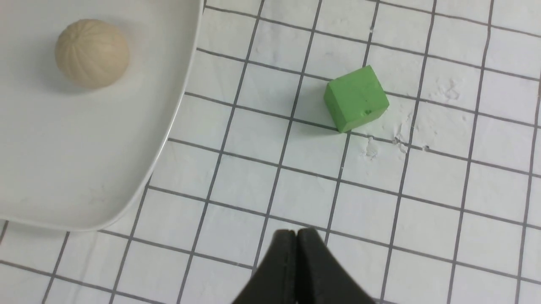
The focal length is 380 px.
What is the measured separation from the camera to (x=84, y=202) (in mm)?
292

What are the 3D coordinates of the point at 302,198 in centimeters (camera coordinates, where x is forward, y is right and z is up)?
(30.4, 1.9, -3.2)

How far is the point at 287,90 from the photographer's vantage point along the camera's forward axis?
0.32 m

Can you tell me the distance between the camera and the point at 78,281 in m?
0.29

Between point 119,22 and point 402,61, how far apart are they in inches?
9.60

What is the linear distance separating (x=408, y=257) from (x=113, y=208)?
224 millimetres

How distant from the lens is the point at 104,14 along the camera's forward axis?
33.0 cm

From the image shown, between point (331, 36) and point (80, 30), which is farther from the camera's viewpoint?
point (331, 36)

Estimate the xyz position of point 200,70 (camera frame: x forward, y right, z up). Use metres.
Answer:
(0.328, -0.067, 0.076)

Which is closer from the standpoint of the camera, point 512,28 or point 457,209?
point 457,209

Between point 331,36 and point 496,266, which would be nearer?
point 496,266

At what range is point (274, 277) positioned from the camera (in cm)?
8.6

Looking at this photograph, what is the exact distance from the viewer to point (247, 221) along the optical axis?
300 mm

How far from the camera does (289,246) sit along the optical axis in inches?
3.98

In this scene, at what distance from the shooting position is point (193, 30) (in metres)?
0.31

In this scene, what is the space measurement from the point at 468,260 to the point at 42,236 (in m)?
0.33

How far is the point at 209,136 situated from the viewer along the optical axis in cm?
31.5

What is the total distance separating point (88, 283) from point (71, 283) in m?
0.01

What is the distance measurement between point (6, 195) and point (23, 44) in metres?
0.13

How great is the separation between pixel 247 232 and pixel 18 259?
17.6 cm

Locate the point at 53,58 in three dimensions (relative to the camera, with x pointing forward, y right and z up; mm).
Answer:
(319, -186, 84)
